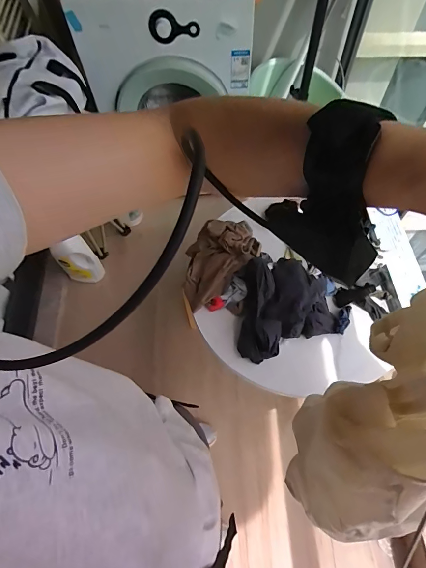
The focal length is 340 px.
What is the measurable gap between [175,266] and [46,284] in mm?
587

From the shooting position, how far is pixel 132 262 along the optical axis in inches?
66.42

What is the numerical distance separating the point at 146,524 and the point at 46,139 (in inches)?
9.70

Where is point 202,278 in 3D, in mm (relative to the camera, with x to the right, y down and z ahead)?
(-25, 1, 1205)

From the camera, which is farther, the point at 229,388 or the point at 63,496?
the point at 229,388

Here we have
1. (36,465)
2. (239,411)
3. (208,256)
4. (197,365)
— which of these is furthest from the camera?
(197,365)

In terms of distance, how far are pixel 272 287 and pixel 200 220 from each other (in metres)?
0.807

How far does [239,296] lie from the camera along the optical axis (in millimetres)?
1119

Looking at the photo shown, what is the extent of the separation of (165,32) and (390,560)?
6.431 feet

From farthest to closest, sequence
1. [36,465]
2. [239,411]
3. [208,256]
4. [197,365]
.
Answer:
[197,365]
[239,411]
[208,256]
[36,465]

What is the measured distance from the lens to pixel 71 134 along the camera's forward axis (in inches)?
8.81

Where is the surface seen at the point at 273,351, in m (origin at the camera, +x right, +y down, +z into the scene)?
(0.197, 0.221, 1.022)

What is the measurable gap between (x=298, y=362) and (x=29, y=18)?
144.4 cm

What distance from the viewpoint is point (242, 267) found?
1.163 metres

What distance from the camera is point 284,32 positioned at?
1.955m

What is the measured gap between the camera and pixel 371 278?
3.753 ft

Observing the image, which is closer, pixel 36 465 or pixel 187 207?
pixel 187 207

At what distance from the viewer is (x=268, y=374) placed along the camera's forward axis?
1.020 metres

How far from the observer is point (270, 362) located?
1.027 m

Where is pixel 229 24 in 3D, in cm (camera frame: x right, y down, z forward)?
(7.2, -85.7, 124.6)

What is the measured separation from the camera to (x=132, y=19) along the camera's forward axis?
3.957 ft

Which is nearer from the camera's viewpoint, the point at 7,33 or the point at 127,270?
the point at 7,33

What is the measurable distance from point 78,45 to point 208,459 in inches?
56.24
